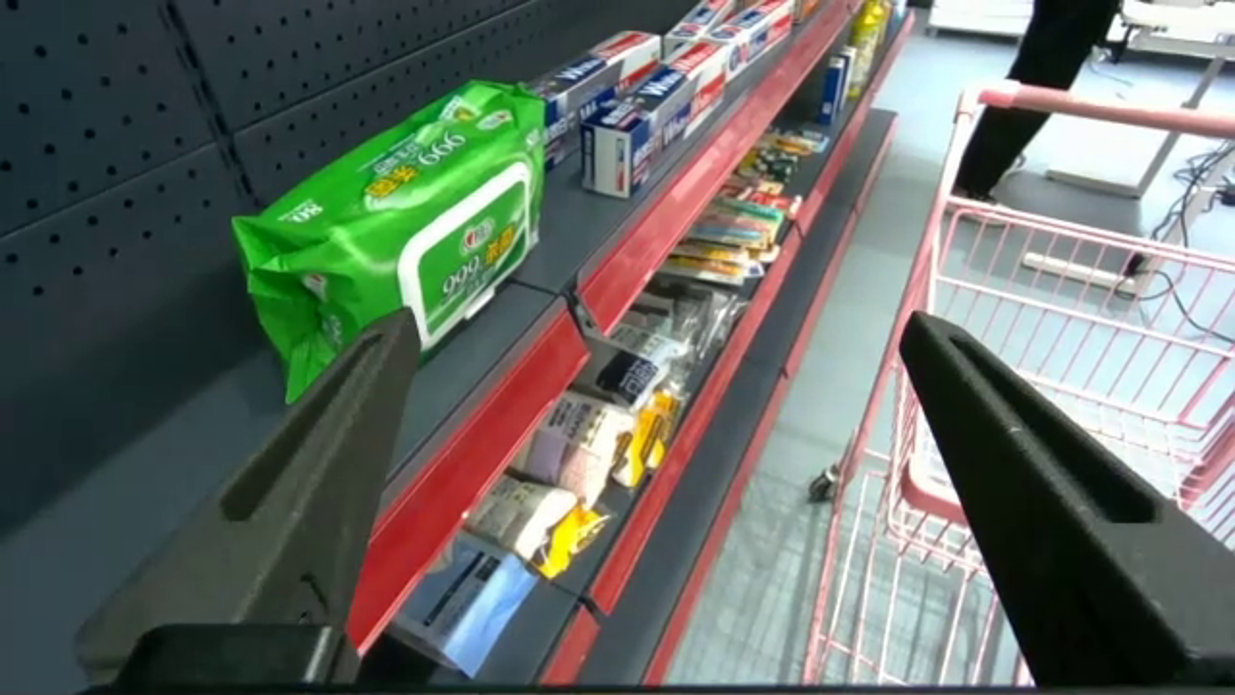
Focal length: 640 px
the green wipes pack estimated length (centimetres) ... 18.8
farther one between the pegboard at (101, 114) and the green wipes pack ... pegboard
the green wipes pack width across (centimetres) ... 11.0
the cart distance from lens (centimetres) ... 189.3
